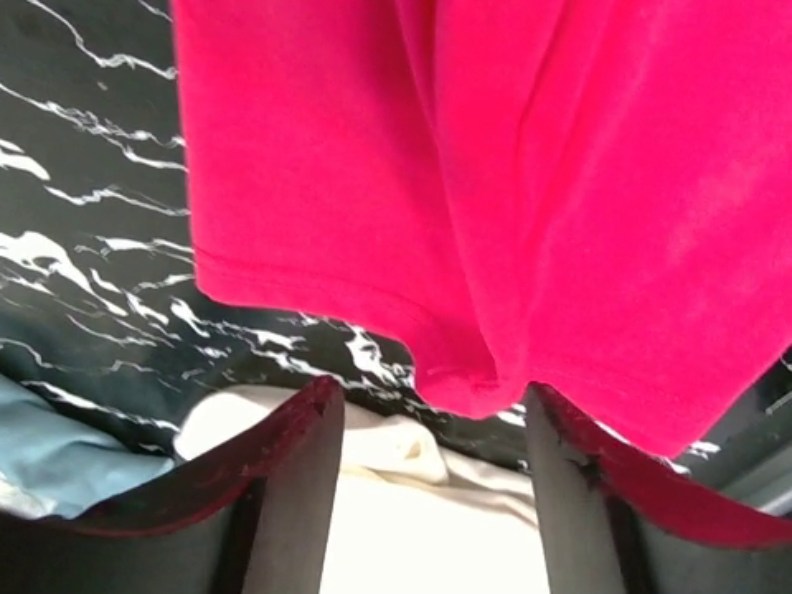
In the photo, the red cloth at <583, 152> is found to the right of the gripper.
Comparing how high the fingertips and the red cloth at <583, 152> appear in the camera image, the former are lower.
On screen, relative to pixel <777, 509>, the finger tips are higher.
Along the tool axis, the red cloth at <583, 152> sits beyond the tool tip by 5.3 cm.
